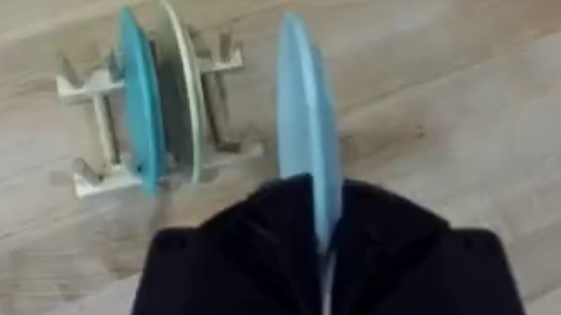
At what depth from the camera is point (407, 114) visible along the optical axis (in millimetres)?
469

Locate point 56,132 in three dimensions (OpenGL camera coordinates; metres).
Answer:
(-0.153, 0.017, -0.436)

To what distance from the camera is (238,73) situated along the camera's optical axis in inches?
18.09

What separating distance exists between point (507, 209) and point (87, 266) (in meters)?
0.306

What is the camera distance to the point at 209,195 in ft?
1.443

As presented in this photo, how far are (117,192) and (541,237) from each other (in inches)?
12.36

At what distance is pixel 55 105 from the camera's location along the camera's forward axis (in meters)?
0.440

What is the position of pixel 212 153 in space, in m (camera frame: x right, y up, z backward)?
(-0.046, 0.003, -0.431)

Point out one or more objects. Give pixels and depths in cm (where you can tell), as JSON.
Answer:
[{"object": "light blue plastic plate", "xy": [299, 105]}, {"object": "small pale wooden dish rack", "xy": [149, 105], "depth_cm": 32.9}]

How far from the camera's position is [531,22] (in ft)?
1.630

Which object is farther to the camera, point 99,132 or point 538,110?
point 538,110

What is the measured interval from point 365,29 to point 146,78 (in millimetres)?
210

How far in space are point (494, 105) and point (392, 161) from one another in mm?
97

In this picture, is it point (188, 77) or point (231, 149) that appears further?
point (231, 149)

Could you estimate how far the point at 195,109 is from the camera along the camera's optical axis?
0.334 meters

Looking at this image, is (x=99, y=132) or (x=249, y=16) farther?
(x=249, y=16)

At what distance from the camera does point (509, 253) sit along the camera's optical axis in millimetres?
458

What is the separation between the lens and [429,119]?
47.0cm
